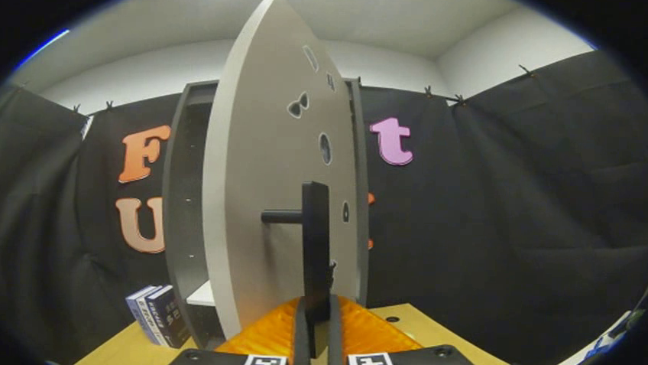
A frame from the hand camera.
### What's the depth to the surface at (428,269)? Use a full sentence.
Relative to the camera, the surface at (428,269) sits at a depth of 1.067 m.

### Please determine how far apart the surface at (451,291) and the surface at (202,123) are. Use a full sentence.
A straight line from the surface at (451,291) to the surface at (202,123) would be 1.369 m long.

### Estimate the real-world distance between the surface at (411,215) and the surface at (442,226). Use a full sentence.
The distance from the surface at (411,215) to the surface at (442,226) is 0.187 m.

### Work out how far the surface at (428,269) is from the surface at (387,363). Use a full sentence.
The Euclidean distance from the surface at (428,269) to the surface at (387,363) measures 1.189 m.

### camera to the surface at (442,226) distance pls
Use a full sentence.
The camera's distance to the surface at (442,226) comes out to 1.108 m.

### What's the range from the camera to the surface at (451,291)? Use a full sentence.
The camera's distance to the surface at (451,291) comes out to 1.055 m.

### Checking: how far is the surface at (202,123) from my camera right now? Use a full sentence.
In this image, the depth of the surface at (202,123) is roughly 0.637 m.

